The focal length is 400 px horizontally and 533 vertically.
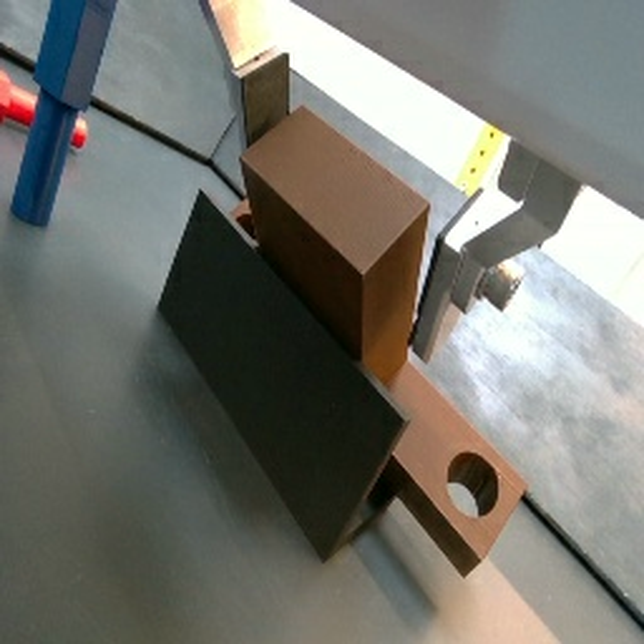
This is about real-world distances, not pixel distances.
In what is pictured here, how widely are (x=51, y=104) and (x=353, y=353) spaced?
0.148m

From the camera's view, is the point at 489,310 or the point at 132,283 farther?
the point at 489,310

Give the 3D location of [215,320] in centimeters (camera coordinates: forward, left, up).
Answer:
(16.9, 4.3, 0.1)

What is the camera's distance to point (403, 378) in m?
0.173

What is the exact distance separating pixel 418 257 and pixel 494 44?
9.0 cm

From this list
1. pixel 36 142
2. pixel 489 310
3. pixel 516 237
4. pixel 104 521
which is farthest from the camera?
pixel 489 310

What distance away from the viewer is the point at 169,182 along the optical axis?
356 millimetres

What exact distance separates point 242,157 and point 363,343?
0.098m

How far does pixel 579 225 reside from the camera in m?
0.499

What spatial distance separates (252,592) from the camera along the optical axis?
111 mm

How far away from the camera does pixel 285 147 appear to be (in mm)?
186

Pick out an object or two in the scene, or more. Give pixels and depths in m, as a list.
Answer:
- fixture (277, 398): 0.150 m

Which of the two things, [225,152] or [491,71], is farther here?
[225,152]

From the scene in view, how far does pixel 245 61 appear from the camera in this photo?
179 millimetres

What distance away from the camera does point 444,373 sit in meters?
0.358

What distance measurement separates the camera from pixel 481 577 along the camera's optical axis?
0.191 meters

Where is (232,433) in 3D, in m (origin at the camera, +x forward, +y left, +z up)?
(0.156, 0.032, -0.033)

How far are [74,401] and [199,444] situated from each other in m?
0.042
